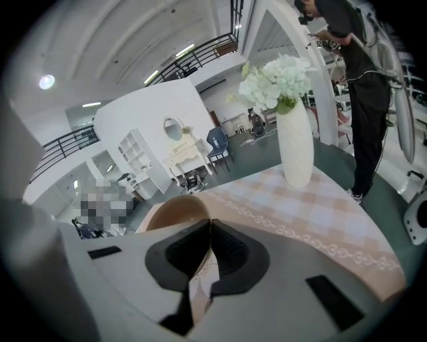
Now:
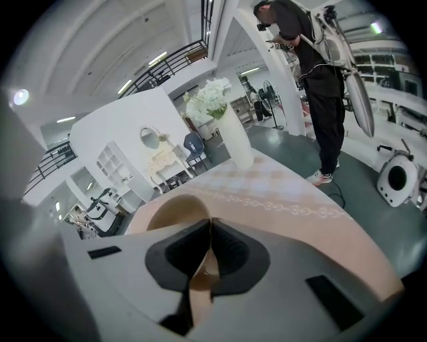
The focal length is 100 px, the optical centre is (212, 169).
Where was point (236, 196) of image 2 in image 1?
[291, 227]
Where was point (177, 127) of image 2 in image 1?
[201, 121]
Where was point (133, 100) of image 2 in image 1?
[159, 89]
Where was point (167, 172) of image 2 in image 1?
[187, 165]
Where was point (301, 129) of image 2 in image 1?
[334, 138]
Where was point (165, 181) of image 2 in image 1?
[184, 174]
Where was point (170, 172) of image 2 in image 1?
[190, 165]
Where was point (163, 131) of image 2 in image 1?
[187, 123]
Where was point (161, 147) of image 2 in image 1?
[183, 140]
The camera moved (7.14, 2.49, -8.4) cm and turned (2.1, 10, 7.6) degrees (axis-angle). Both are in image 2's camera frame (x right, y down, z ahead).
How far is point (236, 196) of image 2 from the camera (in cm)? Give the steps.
Same point in image 1: (291, 227)
Lens distortion: too large to triangulate
Depth ≈ 24.9 cm
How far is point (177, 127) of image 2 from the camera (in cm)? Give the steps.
Same point in image 1: (201, 121)
Lens distortion: small
Without the rotation = (201, 121) rotated by (-2.1, -10, -7.6) degrees = (177, 127)
Shift in x = 177 - 177 = 0 px, too small to triangulate
Depth ≈ 211.5 cm
